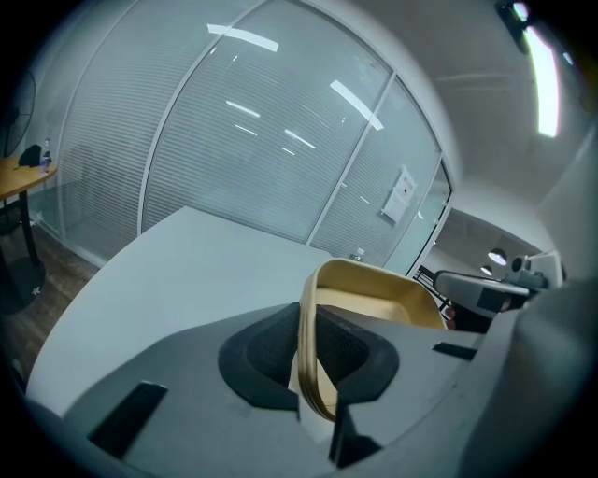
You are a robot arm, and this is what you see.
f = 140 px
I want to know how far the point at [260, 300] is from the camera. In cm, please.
37.1 centimeters
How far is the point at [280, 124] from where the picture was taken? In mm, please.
641 millimeters
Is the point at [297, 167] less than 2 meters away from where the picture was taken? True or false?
true
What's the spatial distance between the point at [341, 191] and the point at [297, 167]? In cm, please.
35.5 centimeters
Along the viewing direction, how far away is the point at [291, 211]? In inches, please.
34.7 inches
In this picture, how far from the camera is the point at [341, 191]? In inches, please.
37.0 inches
